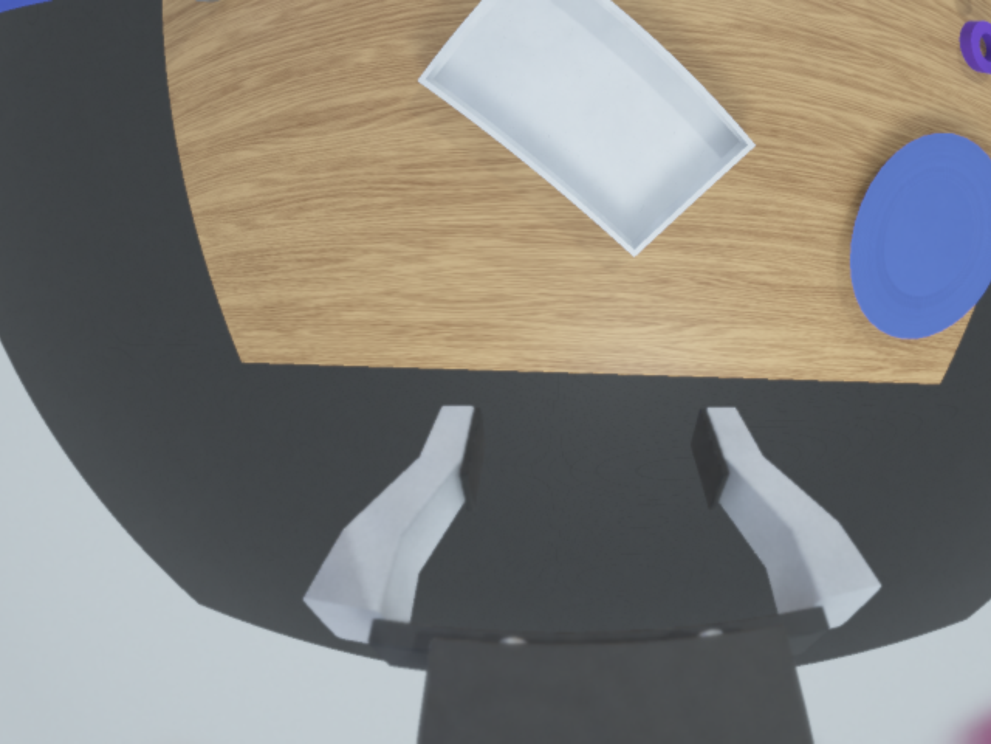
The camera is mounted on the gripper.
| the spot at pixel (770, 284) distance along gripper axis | 12.3 inches |
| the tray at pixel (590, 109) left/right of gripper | right |
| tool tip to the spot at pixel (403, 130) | 14.4 inches |
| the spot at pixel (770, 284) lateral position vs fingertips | 8.3 inches right |
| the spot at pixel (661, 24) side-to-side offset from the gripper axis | 3.0 inches right |
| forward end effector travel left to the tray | 12.4 inches |
